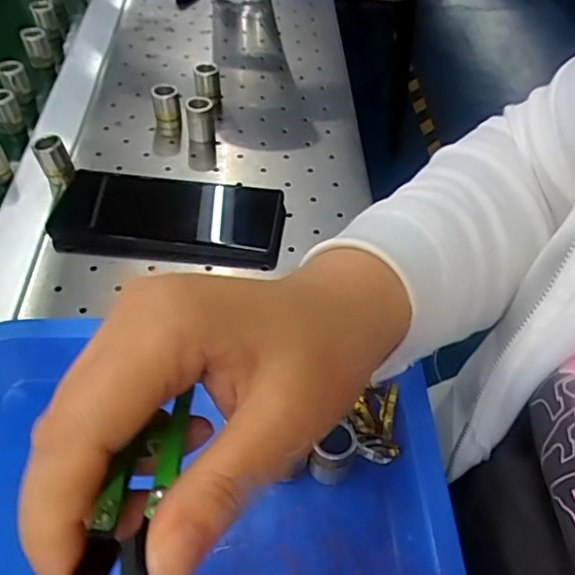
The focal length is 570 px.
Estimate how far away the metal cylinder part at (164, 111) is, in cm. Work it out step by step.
Edges: (164, 84), (168, 138)
Real span across the view: about 4.8 cm
Span in pixels = sqrt((168 - 164)^2 + (138 - 84)^2) = 54 px
Distance = focal length * real span / span in pixels = 570 * 4.8 / 54 = 50.7 cm
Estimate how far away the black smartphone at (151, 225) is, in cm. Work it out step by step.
Edges: (52, 208), (284, 230)
Real span across the view: about 17.4 cm
Span in pixels = sqrt((284 - 52)^2 + (230 - 208)^2) = 233 px
Distance = focal length * real span / span in pixels = 570 * 17.4 / 233 = 42.6 cm
